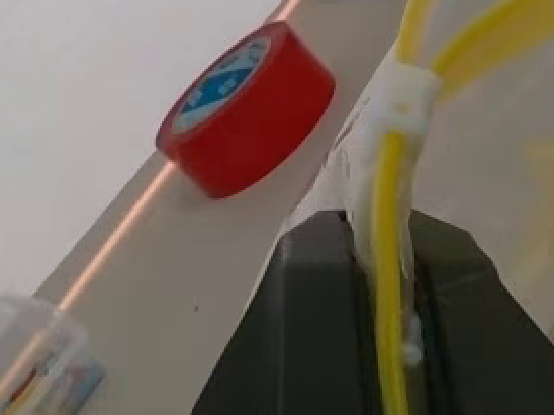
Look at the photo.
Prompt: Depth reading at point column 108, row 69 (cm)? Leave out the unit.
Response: 81.5

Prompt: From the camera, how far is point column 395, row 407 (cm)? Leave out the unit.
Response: 6.6

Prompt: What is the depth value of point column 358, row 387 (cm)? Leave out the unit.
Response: 6.4

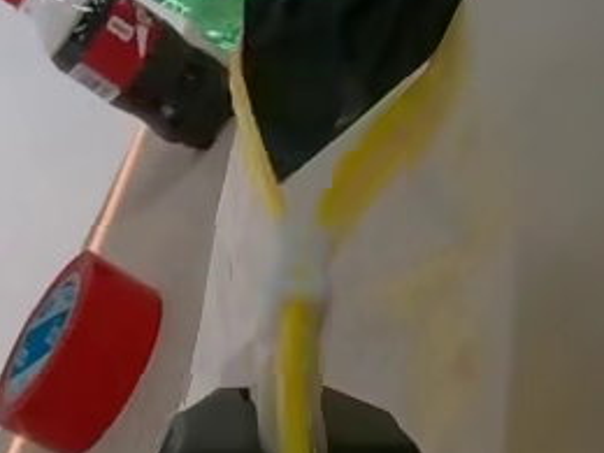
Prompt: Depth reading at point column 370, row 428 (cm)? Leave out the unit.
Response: 7.4

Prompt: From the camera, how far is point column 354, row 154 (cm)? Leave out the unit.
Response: 8.3

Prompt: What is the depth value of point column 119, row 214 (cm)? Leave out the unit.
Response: 66.6

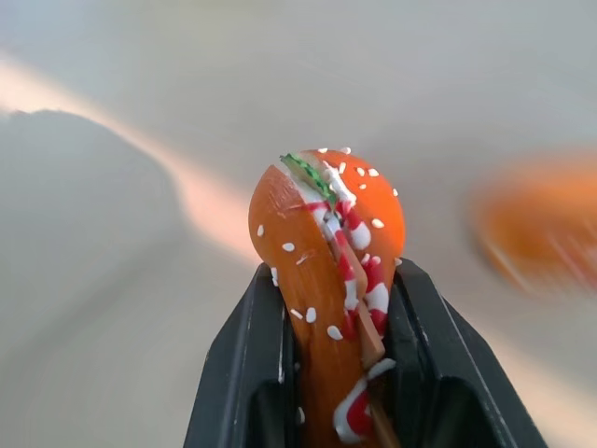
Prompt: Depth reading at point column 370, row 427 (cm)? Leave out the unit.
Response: 6.2

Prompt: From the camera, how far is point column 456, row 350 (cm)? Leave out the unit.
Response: 6.1

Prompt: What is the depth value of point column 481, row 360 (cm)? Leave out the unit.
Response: 6.0

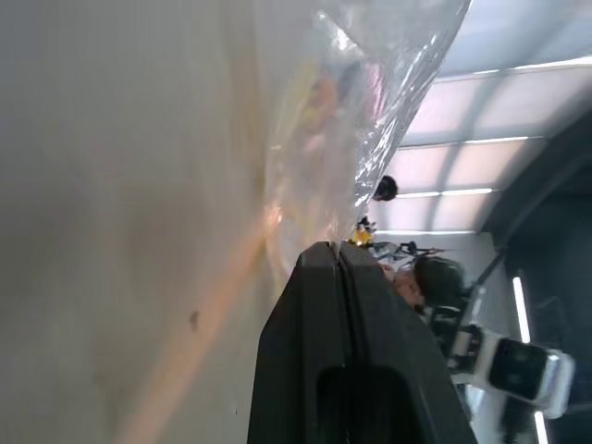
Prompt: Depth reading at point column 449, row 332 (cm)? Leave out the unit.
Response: 31.9

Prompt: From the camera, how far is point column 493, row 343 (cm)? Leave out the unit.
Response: 32.0

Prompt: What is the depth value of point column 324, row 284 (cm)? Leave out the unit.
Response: 7.4

